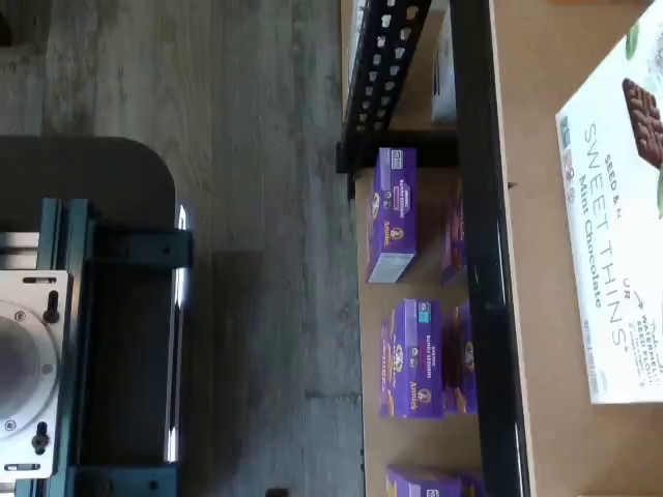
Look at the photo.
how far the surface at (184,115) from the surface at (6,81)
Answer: around 327 mm
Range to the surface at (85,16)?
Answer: around 1173 mm
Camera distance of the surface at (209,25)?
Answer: around 1178 mm
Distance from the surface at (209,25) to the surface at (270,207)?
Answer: around 376 mm
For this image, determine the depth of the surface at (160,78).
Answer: around 1147 mm
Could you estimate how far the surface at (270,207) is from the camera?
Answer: around 1101 mm
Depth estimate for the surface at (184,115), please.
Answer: around 1132 mm
